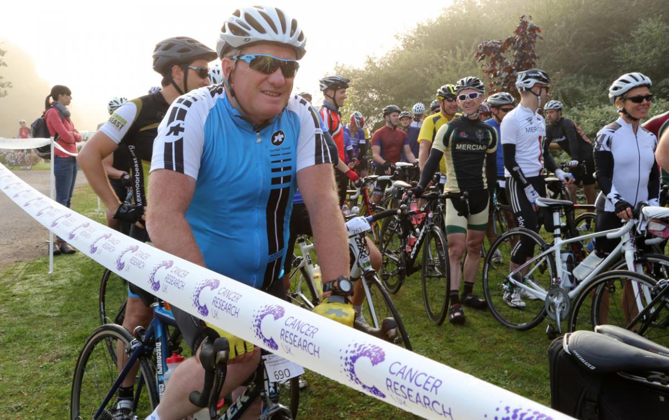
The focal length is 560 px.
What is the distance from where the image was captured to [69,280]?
25.9 ft

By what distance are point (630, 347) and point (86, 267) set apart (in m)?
8.16

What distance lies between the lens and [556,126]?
34.2 feet

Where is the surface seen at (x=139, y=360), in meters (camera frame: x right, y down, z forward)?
(-1.00, 0.76, 2.86)

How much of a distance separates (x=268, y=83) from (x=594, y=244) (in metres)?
3.77

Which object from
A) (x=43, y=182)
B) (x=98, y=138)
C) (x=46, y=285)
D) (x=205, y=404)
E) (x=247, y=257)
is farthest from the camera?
(x=43, y=182)

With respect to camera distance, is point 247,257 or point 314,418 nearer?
point 247,257

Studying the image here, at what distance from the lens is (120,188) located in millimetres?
7176

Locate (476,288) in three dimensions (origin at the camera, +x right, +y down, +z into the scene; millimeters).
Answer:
(1776, 980, 7000)

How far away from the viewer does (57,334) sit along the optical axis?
585cm

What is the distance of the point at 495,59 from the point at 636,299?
343 inches

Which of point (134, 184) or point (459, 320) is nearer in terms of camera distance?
point (134, 184)

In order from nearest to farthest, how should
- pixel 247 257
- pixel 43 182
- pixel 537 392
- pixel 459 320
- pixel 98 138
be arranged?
pixel 247 257 → pixel 98 138 → pixel 537 392 → pixel 459 320 → pixel 43 182

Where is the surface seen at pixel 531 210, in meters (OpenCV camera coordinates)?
(2.06, 0.00, 5.87)

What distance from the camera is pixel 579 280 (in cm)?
497

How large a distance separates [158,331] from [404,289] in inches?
186

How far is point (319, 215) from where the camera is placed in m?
2.39

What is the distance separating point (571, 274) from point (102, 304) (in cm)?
427

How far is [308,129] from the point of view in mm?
2518

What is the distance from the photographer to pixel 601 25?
28047 mm

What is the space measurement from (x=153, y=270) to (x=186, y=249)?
0.29m

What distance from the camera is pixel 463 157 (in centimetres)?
595

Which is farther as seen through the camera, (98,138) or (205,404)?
(98,138)
